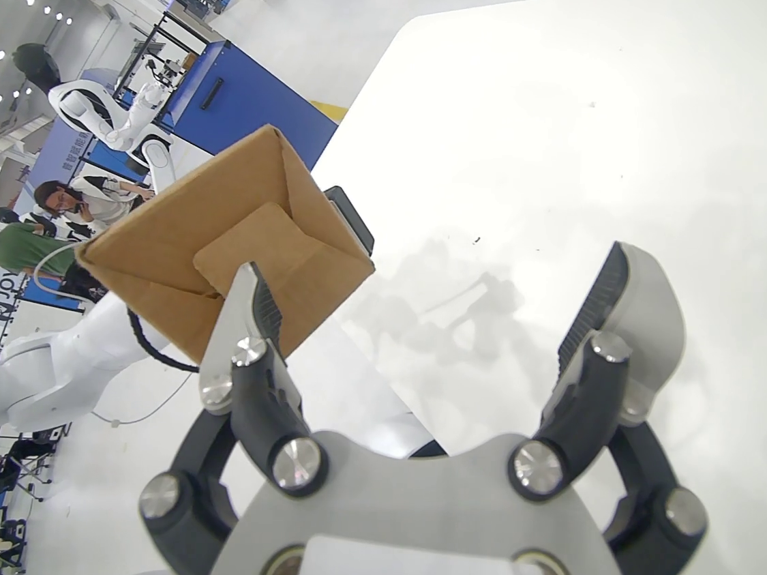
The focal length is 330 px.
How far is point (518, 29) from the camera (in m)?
0.509
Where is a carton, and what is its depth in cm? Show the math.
Location: (170, 246)
Endpoints: (151, 324), (329, 200)
Size in pixels = √((329 - 151)² + (324 - 200)²) = 217 px
Real size ≈ 8.7 cm
Distance from the camera = focal length × real size / size in pixels = 330 × 8.7 / 217 = 13.2 cm
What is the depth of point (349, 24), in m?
2.881
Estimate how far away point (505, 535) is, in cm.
4.8
